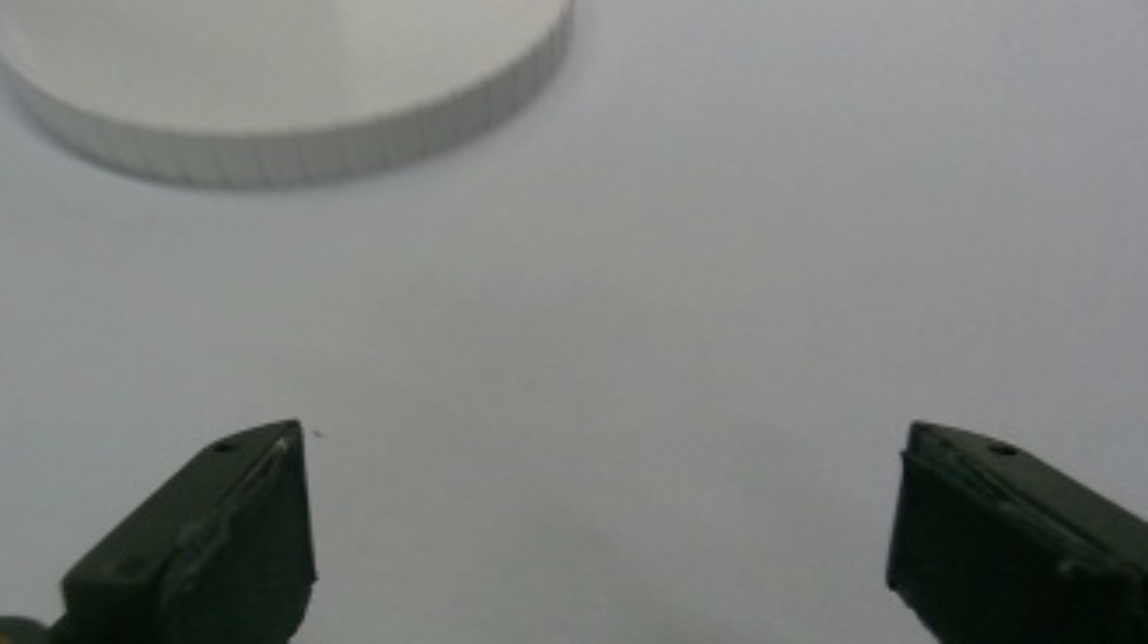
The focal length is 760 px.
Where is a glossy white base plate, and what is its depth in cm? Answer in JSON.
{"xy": [204, 92], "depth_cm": 19.0}
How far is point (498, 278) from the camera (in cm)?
17.5
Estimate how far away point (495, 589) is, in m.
0.134
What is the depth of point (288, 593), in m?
0.088
